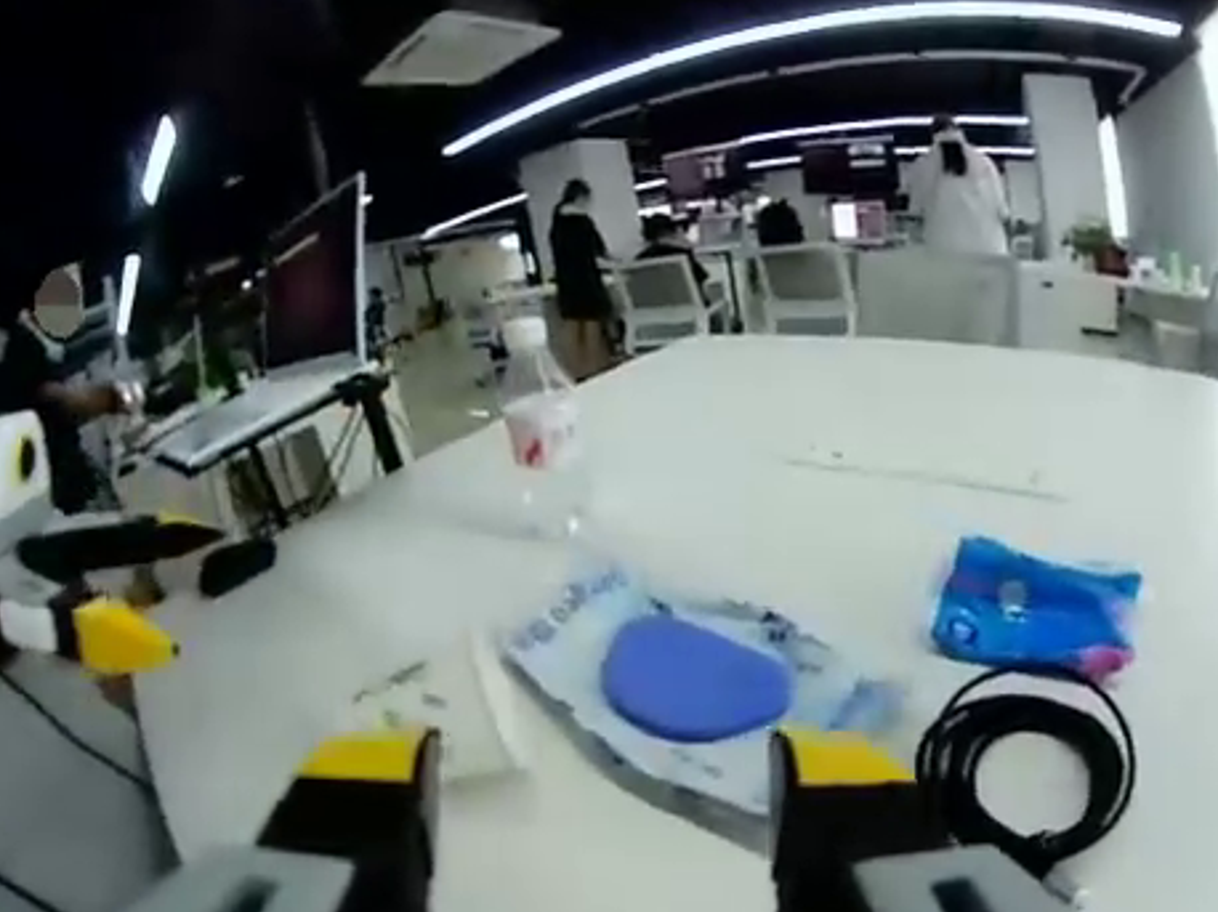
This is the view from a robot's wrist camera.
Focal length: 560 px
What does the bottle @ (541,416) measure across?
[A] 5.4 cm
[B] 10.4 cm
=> A
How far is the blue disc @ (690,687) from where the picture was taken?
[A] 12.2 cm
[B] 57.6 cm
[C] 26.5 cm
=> C
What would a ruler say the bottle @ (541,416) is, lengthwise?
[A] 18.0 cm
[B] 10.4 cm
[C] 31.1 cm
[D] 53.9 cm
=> A
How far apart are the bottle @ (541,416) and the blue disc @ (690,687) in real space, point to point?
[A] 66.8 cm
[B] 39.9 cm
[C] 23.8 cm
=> C
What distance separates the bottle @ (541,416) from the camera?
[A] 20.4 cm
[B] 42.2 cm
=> B
